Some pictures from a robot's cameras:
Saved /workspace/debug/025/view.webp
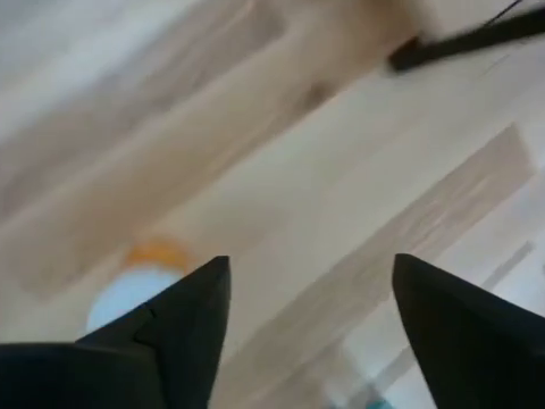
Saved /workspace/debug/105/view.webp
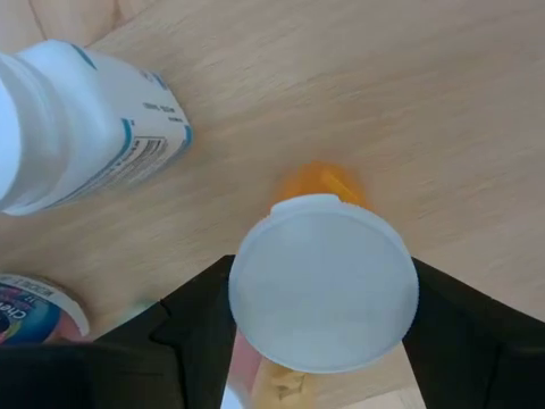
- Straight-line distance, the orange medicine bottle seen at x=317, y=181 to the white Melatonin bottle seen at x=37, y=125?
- Approx. 9.4 centimetres.
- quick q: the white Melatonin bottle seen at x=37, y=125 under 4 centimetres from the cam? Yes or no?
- No.
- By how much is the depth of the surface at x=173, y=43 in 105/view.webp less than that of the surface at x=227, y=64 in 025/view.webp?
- 4.2 centimetres.
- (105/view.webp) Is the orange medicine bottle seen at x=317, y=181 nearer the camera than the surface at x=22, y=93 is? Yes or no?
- No.
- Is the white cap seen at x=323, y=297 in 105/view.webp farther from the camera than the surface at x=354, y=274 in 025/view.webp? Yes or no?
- No.
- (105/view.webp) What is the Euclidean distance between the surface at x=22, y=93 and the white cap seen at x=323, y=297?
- Approx. 7.9 centimetres.
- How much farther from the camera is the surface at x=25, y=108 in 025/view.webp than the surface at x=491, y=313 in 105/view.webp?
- 10.6 centimetres.
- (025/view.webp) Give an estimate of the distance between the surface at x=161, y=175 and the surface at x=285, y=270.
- Approx. 9.2 centimetres.
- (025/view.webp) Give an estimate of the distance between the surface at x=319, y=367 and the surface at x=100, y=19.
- Approx. 23.7 centimetres.
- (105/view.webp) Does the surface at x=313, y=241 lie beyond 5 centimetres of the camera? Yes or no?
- Yes.
